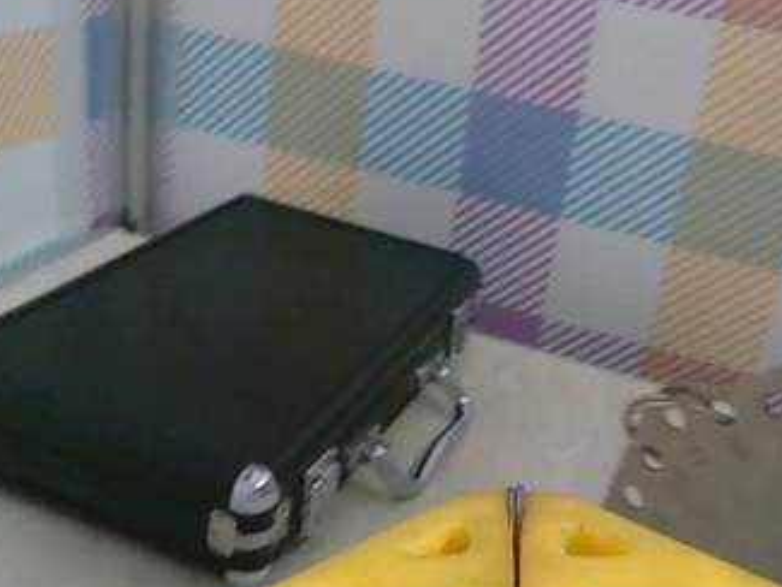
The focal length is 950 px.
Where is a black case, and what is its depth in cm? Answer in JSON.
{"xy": [193, 395], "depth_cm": 47.7}
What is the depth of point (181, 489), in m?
0.429
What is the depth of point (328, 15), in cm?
76.6
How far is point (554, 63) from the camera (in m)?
0.725
